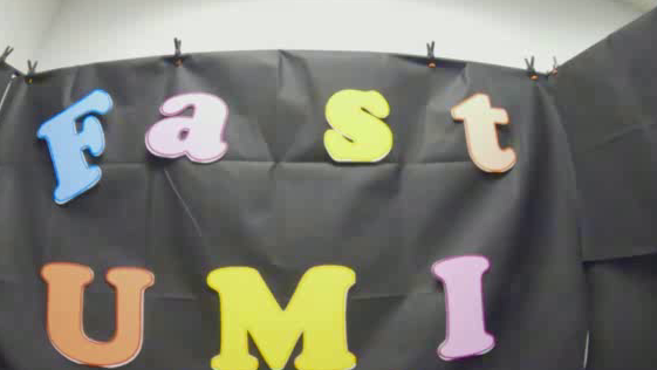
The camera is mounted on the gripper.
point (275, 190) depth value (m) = 0.96
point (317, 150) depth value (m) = 1.02
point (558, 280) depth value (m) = 0.90
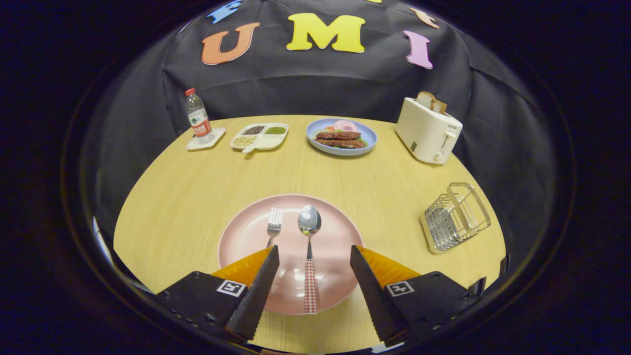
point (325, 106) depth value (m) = 0.68
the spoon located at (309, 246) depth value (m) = 0.22
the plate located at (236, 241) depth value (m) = 0.21
